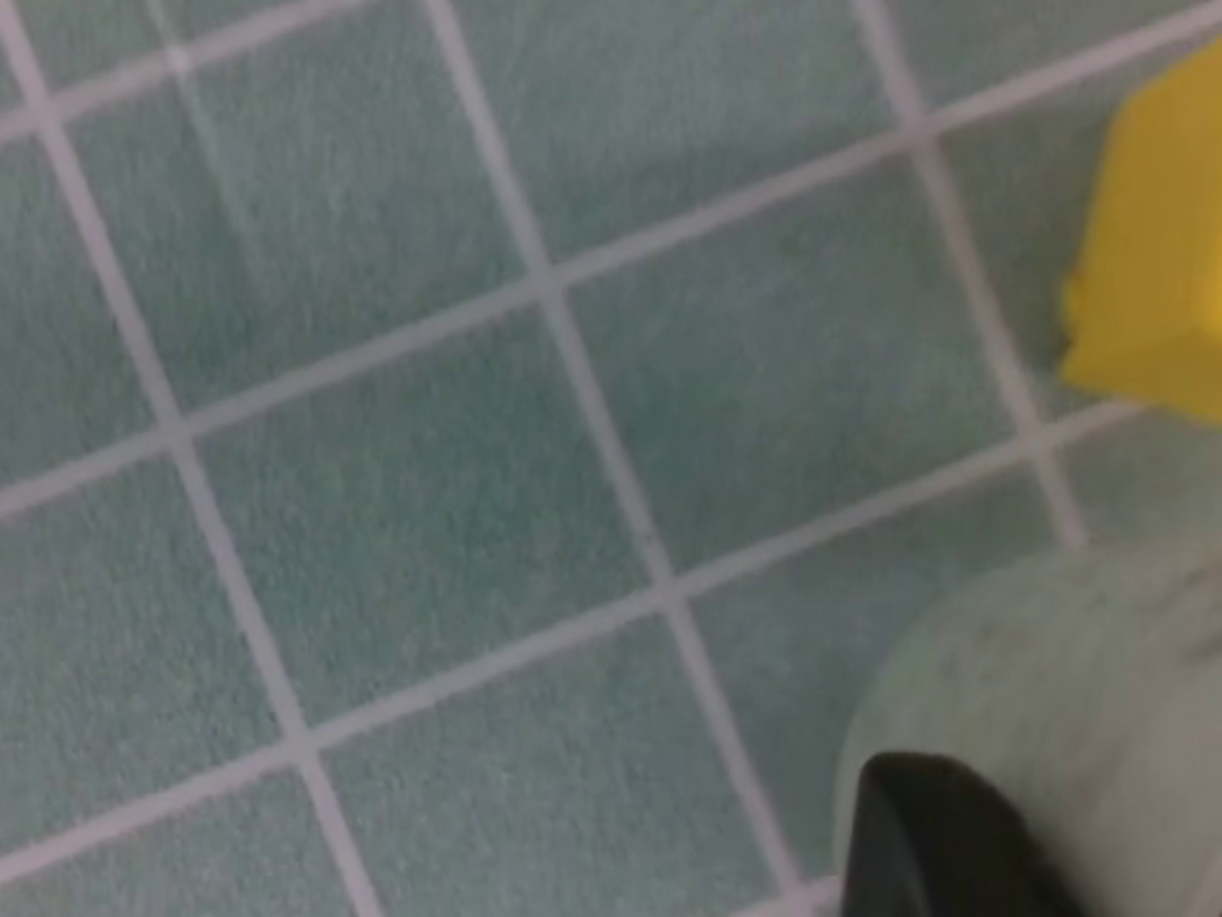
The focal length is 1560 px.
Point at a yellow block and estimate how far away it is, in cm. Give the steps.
Pixel: (1159, 273)
Edge pixels: (1141, 91), (1141, 401)
Apparent size = 401 - 91 = 310 px
True size ≈ 3.9 cm
Distance from the camera = focal length × true size / apparent size = 1560 × 3.9 / 310 = 19.6 cm
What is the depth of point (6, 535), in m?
0.203
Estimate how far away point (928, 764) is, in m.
0.113
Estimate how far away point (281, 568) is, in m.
0.204
